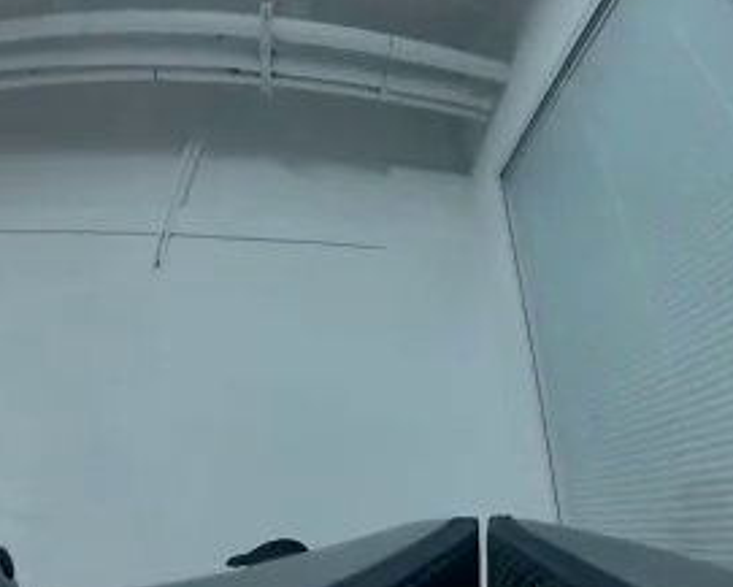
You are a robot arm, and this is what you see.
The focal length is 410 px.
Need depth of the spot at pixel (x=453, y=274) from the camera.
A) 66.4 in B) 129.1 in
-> A)
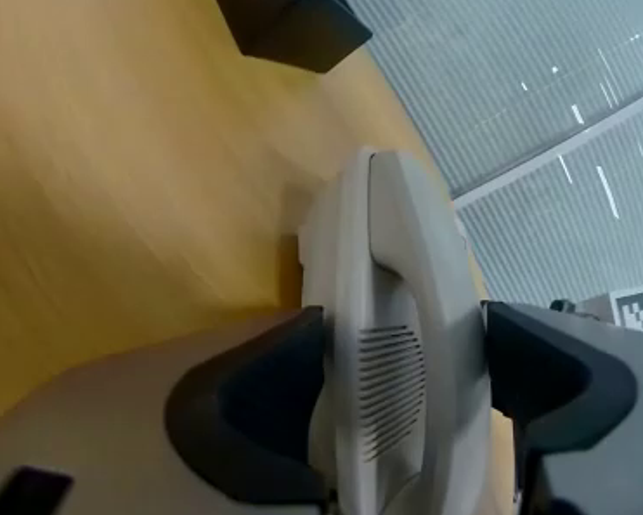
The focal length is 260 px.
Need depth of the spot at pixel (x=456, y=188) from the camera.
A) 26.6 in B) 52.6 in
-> A)
